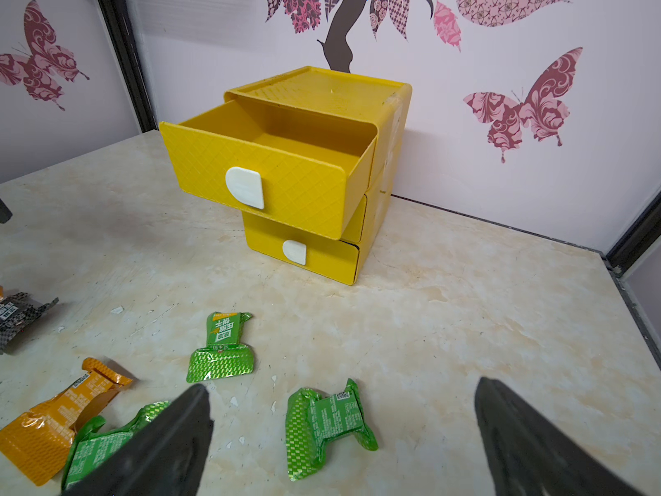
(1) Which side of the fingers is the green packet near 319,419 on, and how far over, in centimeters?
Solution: 2.6 cm left
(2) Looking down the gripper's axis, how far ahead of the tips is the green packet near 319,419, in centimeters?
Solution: Roughly 10.5 cm
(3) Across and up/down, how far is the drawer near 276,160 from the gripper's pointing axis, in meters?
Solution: 0.059 m left, then 0.038 m up
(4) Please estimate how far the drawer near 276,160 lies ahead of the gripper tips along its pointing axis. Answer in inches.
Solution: Roughly 6.7 in
